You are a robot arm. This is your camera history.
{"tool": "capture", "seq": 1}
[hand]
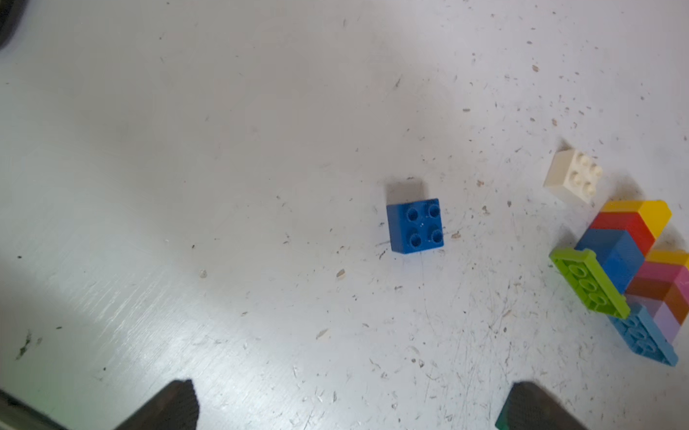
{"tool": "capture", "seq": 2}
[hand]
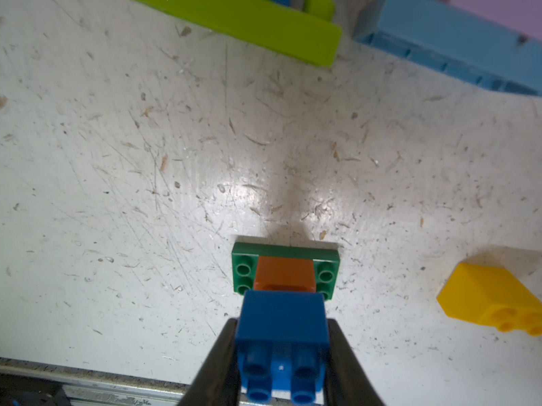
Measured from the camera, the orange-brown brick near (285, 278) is 11.6 centimetres away.
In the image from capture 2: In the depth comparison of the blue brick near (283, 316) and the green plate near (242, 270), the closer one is the blue brick.
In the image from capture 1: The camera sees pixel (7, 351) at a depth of 17.2 centimetres.
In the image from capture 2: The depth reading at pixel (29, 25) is 9.5 centimetres.
